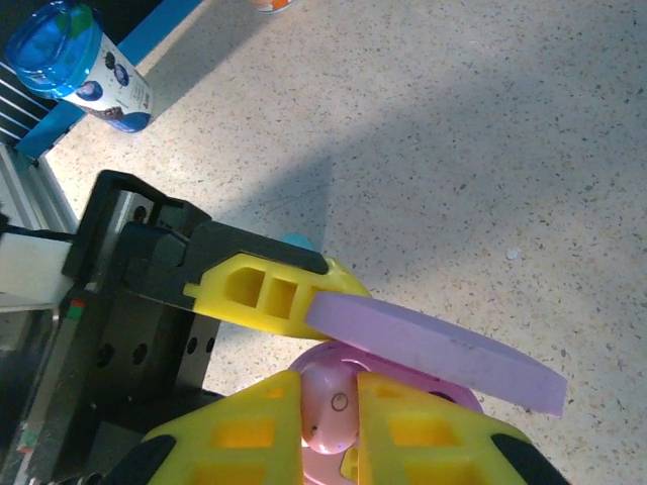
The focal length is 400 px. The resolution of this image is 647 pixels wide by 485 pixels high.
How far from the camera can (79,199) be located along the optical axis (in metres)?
0.44

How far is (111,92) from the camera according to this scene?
1.274 ft

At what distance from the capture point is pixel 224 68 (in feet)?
1.41

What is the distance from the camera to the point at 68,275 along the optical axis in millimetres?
111

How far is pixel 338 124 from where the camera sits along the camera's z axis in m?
0.36

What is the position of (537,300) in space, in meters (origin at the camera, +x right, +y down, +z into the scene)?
(0.146, 0.037, 0.270)

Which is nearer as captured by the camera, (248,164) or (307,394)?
(307,394)

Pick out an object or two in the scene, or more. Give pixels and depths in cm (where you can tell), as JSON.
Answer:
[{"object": "open case", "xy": [404, 369]}, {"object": "pale pinkish-purple earbud", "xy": [330, 413], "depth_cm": 8.8}]

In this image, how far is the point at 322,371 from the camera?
92 millimetres

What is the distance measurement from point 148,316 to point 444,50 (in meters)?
0.34

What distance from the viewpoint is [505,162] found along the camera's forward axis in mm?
304

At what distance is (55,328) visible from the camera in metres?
0.11

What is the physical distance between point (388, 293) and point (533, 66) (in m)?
0.22

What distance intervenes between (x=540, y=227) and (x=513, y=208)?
23 millimetres

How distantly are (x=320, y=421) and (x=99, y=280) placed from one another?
2.88 inches

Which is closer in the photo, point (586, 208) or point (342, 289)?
point (342, 289)

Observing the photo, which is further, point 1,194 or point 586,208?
point 1,194

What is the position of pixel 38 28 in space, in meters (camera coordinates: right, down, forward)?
(-0.266, -0.203, 0.365)
